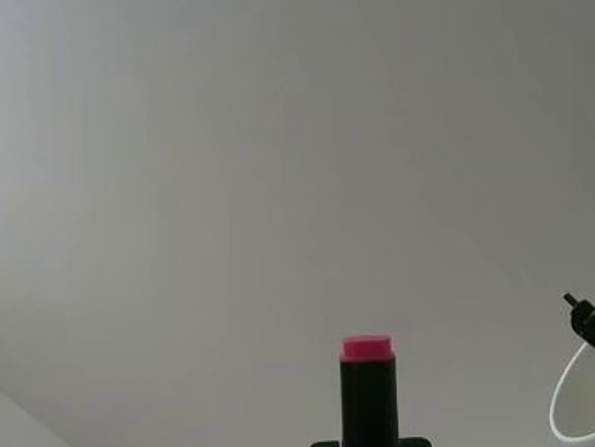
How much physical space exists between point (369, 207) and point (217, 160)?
11.2 centimetres

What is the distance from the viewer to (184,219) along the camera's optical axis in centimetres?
51.1

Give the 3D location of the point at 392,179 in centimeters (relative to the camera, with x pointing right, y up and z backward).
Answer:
(5.8, 2.6, -39.7)

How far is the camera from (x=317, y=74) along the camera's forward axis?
1.245ft

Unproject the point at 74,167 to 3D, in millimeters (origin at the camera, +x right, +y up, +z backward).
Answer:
(-175, 43, -537)

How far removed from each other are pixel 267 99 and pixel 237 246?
0.441 feet

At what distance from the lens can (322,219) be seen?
445 mm

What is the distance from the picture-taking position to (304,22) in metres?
0.364

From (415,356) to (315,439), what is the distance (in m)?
0.184

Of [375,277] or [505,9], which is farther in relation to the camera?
[375,277]

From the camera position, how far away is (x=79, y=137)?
512 millimetres

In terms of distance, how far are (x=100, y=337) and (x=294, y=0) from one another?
454 mm

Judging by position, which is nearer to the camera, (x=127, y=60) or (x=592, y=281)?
(x=592, y=281)

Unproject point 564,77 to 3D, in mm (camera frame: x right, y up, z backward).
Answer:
(129, 71, -311)

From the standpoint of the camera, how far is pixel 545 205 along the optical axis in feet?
1.167

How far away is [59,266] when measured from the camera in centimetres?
63.9

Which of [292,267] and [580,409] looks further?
[292,267]

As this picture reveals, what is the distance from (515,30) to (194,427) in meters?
0.559

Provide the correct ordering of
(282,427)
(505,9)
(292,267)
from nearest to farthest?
(505,9), (292,267), (282,427)

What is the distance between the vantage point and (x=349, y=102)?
0.380 m

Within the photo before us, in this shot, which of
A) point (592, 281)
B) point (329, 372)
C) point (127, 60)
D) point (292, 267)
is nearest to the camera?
point (592, 281)

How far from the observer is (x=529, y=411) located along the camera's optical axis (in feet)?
1.494

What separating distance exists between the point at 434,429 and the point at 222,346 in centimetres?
20.1
